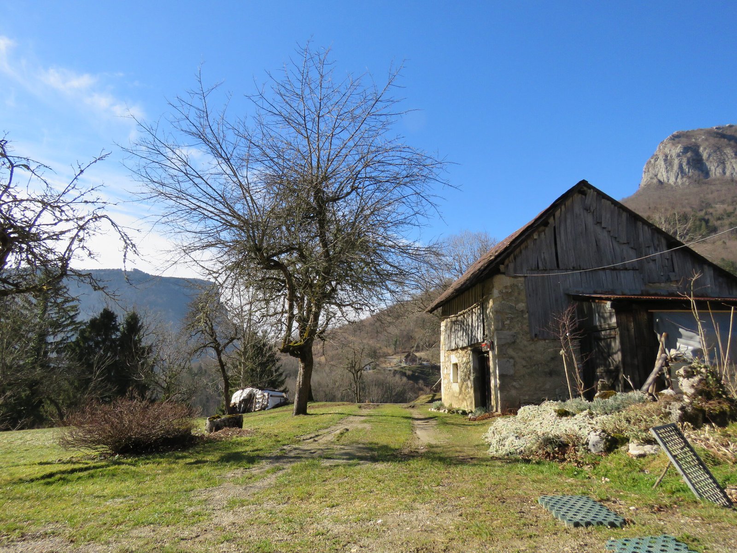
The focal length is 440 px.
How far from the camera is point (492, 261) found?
14008 millimetres

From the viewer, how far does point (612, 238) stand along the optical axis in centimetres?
1502

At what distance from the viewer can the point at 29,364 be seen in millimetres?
25828

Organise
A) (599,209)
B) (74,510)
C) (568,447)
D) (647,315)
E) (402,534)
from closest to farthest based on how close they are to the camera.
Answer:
(402,534) < (74,510) < (568,447) < (647,315) < (599,209)

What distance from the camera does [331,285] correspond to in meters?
13.8

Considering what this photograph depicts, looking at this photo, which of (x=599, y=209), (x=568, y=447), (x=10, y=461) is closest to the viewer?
(x=568, y=447)

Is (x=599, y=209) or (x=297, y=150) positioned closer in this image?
(x=297, y=150)

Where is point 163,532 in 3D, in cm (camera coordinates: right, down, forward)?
(-216, 270, 468)

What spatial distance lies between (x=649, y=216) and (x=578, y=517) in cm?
4194

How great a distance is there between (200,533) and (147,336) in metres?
36.8

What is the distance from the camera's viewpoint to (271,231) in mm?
11125

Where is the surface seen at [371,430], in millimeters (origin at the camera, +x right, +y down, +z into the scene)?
(82, 4203, 12125)

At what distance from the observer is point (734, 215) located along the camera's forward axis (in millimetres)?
41250

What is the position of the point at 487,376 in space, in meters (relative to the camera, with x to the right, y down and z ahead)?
(4.45, 3.74, 16.61)

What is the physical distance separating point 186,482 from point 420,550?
14.7 feet

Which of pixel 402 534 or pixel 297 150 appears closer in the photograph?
pixel 402 534

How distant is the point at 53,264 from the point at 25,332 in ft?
59.5

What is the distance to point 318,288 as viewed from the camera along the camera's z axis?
40.1 ft

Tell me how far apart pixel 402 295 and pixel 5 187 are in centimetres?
925

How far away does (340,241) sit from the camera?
11.6 m

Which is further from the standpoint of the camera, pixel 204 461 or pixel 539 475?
pixel 204 461

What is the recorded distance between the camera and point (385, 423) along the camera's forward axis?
13797 millimetres

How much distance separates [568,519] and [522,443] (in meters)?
3.64
